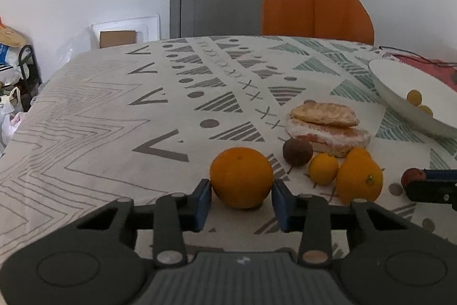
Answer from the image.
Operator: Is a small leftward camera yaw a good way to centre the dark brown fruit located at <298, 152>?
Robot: no
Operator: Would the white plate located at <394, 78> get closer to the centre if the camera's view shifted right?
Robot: yes
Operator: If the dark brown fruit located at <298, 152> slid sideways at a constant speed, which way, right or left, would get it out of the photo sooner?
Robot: right
